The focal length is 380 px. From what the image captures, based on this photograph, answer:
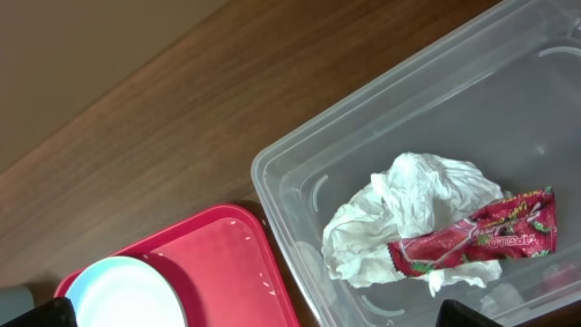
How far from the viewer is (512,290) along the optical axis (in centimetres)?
32.3

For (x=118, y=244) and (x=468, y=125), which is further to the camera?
(x=118, y=244)

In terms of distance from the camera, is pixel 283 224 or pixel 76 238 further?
pixel 76 238

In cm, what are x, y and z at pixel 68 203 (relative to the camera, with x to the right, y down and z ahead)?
(-30.2, 5.5, 48.0)

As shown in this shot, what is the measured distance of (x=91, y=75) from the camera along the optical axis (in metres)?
0.46

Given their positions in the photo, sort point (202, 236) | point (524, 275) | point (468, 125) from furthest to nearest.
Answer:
1. point (202, 236)
2. point (468, 125)
3. point (524, 275)

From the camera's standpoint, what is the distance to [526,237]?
310 mm

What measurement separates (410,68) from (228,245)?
25.0cm

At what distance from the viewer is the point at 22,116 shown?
46.4cm

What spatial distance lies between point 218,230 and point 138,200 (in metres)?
0.12

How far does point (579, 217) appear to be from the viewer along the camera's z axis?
1.071 ft

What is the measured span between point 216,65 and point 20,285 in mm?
401

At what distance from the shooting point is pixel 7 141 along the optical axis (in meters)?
0.49

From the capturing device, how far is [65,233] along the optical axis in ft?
1.54

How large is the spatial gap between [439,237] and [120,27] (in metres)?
0.40

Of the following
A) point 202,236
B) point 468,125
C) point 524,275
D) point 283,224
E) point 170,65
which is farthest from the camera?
point 170,65

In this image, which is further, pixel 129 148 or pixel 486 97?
pixel 129 148

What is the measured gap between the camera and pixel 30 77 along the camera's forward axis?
16.57 inches

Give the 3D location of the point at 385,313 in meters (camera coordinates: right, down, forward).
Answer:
(0.086, 0.138, 0.346)

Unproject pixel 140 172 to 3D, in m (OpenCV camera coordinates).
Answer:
(-0.191, 0.012, 0.459)

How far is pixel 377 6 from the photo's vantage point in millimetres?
423

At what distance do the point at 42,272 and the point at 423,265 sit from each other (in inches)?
18.60

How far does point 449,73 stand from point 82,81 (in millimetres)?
425
